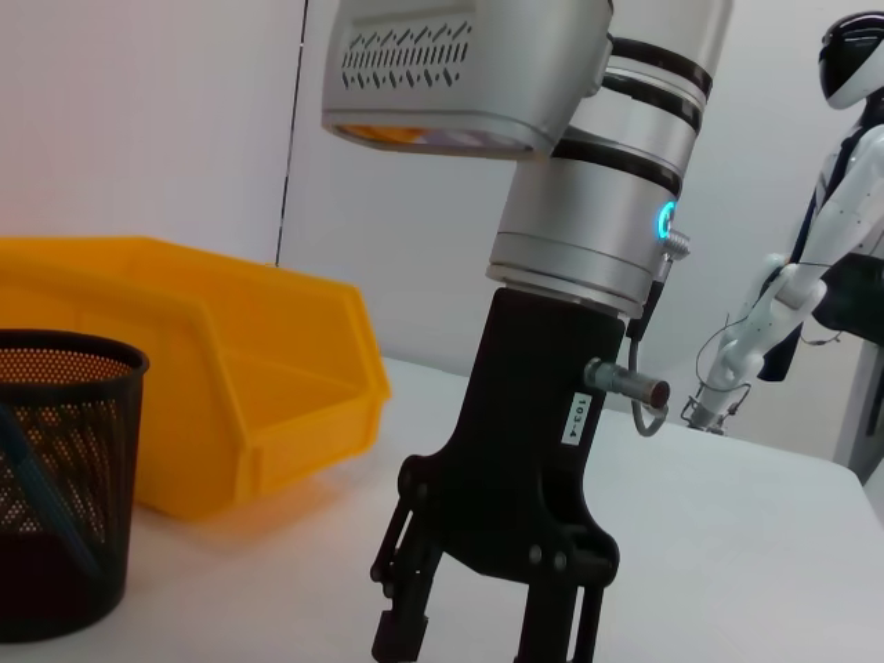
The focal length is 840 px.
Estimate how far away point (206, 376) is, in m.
0.404
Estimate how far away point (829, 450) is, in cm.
226.9
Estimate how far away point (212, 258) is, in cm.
56.1
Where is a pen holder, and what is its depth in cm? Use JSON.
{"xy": [69, 386], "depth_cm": 30.8}
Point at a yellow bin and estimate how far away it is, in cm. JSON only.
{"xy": [268, 390], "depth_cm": 54.0}
